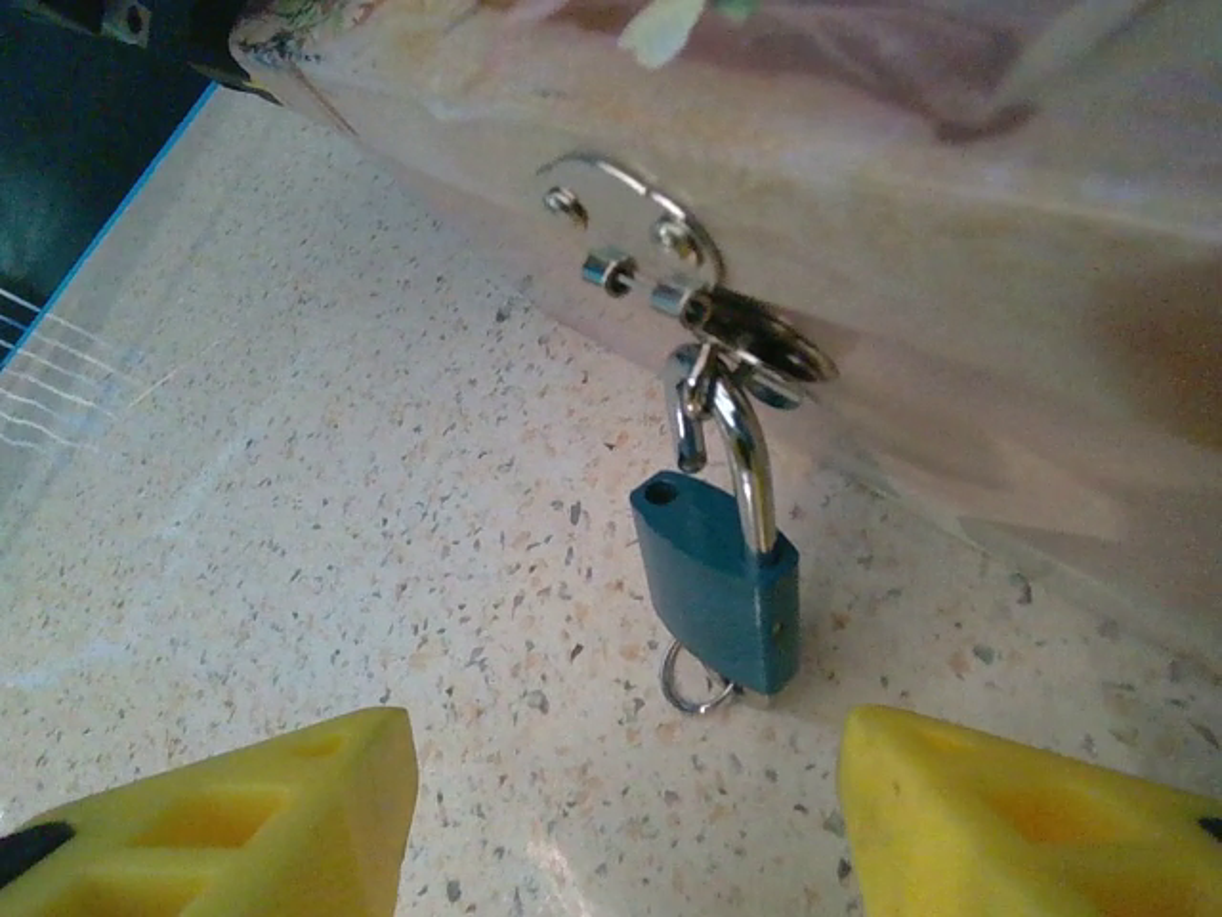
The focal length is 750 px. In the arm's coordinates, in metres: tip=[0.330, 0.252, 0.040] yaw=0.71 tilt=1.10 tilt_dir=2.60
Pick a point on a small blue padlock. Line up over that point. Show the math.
Small blue padlock: pixel (724, 583)
Going straight down, the gripper lands at: (732, 777)
Error right in the image: about 0.015 m
Error up in the image: about 0.019 m
Image right, in the arm's axes = (cos(yaw), sin(yaw)) = (cos(0.71), sin(0.71)) = (0.758, 0.652)
Image up, in the arm's axes = (-sin(yaw), cos(yaw)) = (-0.652, 0.758)
Move = error right * image right + error up * image up = 0.015 * (0.758, 0.652) + 0.019 * (-0.652, 0.758) = (-0.001, 0.024) m
Target = tip + move = (0.330, 0.252) + (-0.001, 0.024) = (0.329, 0.276) m
Distance to move = sqrt((-0.001)^2 + 0.024^2) = 0.024 m
Lined up before the move (within 0.02 m)? 0.024 >= 0.02, so no
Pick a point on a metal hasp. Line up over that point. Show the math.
Metal hasp: pixel (659, 258)
Going straight down, the gripper lands at: (732, 777)
Error right in the image: about 0.026 m (measured in the arm's xy plane; from this camera angle, the point appears left of the landing spot)
Error up in the image: about 0.041 m
Image right, in the arm's axes = (cos(yaw), sin(yaw)) = (cos(0.71), sin(0.71)) = (0.758, 0.652)
Image up, in the arm's axes = (-sin(yaw), cos(yaw)) = (-0.652, 0.758)
Move = error right * image right + error up * image up = 0.026 * (0.758, 0.652) + 0.041 * (-0.652, 0.758) = (-0.007, 0.048) m
Target = tip + move = (0.330, 0.252) + (-0.007, 0.048) = (0.323, 0.300) m
Distance to move = sqrt((-0.007)^2 + 0.048^2) = 0.049 m
Lined up before the move (within 0.02 m)? 0.049 >= 0.02, so no
